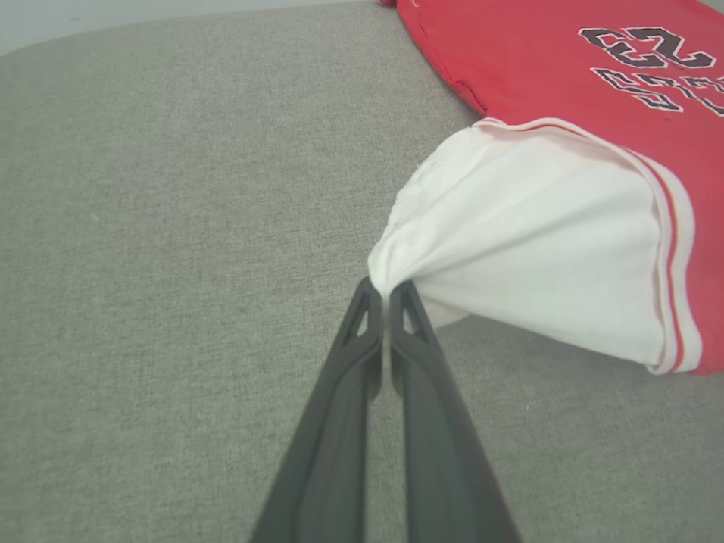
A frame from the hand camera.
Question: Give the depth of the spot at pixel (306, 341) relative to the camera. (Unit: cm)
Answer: 18

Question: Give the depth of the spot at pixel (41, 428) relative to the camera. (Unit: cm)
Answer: 17

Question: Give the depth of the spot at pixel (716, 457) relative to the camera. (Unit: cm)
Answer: 15

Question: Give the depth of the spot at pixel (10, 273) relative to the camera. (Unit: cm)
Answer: 21

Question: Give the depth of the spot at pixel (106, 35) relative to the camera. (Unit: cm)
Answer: 35

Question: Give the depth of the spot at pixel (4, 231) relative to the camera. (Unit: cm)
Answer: 23

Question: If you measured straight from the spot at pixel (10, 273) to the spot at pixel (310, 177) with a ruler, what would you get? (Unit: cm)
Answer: 17

